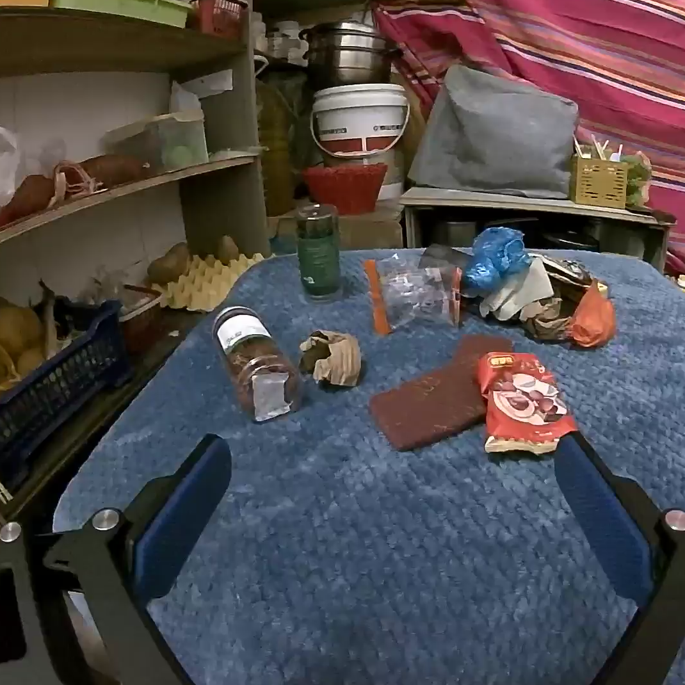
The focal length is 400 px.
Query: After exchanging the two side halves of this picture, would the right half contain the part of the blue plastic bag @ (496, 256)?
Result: no
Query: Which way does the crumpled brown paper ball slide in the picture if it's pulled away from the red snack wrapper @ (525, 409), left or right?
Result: left
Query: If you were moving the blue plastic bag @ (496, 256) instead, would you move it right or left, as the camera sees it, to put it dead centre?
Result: left
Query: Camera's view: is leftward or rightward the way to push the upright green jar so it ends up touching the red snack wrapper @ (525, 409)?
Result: rightward
